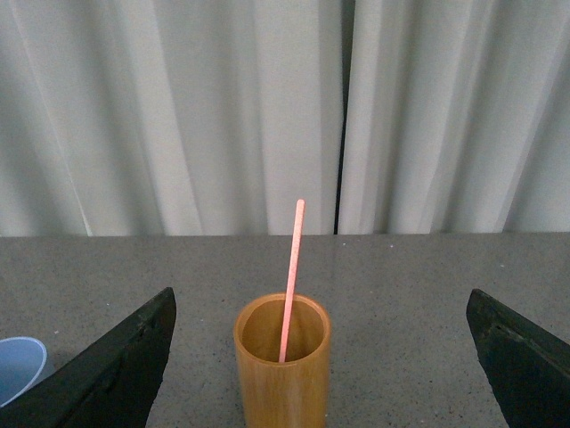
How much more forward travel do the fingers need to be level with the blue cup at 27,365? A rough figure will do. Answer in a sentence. The forward offset of the blue cup at 27,365 from the gripper's fingertips along the gripper's axis is 14 centimeters.
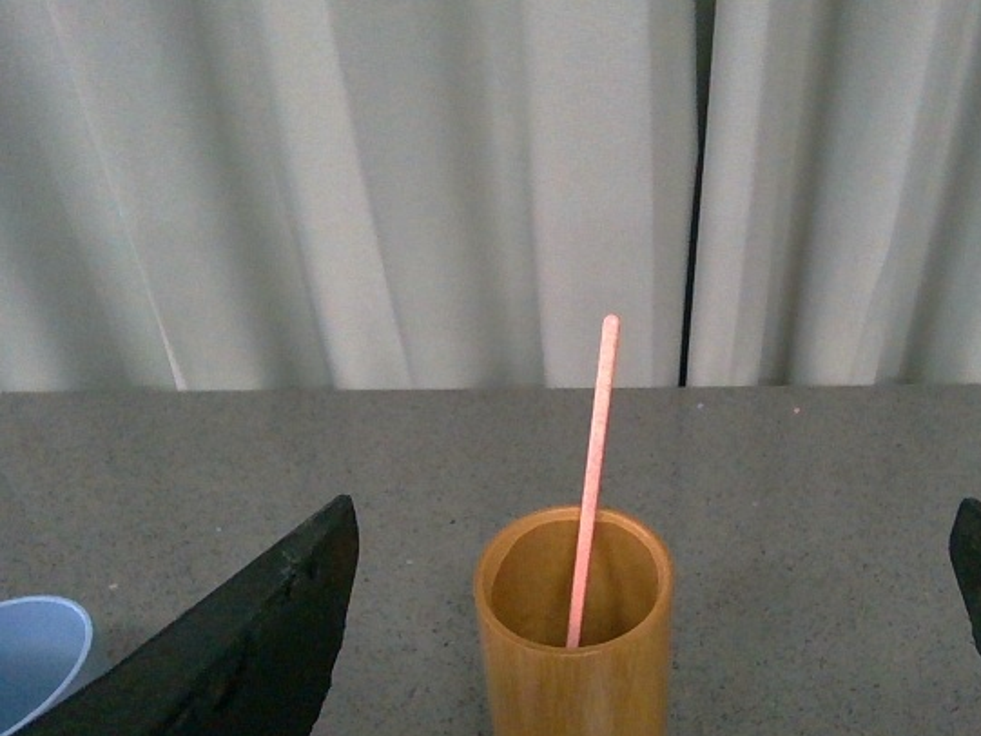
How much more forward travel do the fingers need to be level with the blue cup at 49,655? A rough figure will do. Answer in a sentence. The forward offset of the blue cup at 49,655 from the gripper's fingertips along the gripper's axis is 14 centimeters.
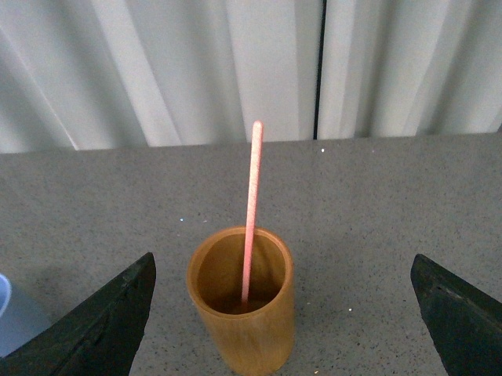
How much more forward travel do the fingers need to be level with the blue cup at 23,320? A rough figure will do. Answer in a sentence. The forward offset of the blue cup at 23,320 from the gripper's fingertips along the gripper's axis is 11 centimeters.
